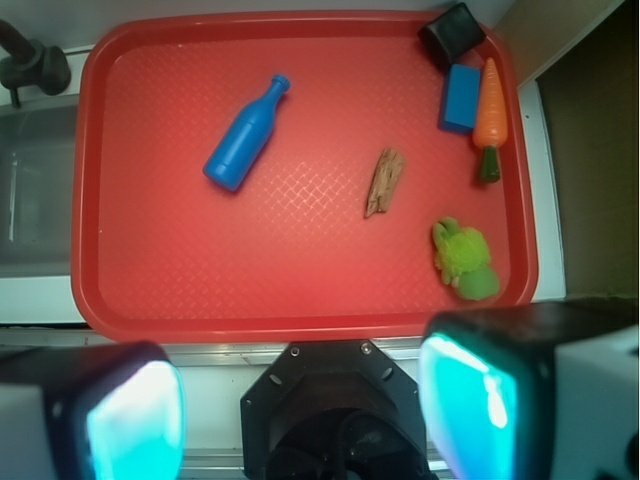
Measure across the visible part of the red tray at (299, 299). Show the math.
Real size ≈ 41.5 cm
Opposite edges: (75, 180), (527, 173)
Size in the image = √((527 − 75)² + (180 − 173)²) = 452 px
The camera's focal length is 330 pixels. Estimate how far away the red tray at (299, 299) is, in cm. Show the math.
Distance = focal length × real size ÷ size in the image = 330 × 41.5 ÷ 452 = 30.3 cm
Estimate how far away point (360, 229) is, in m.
0.303
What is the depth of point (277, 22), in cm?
30.4
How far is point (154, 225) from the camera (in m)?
0.303
